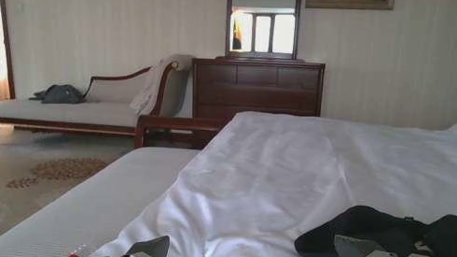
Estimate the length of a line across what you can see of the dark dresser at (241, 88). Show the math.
Actual size: about 112.6 cm
Edge pixels: (193, 88), (322, 88)
Size in pixels = 322 - 193 = 129 px
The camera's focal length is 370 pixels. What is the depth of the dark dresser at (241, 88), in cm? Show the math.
Depth = focal length * actual size / size in pixels = 370 * 112.6 / 129 = 323.0 cm
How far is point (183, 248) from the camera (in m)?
0.56
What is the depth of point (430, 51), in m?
3.38
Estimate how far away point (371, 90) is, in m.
3.53
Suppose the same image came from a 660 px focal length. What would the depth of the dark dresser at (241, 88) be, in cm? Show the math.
Depth = focal length * actual size / size in pixels = 660 * 112.6 / 129 = 576.1 cm
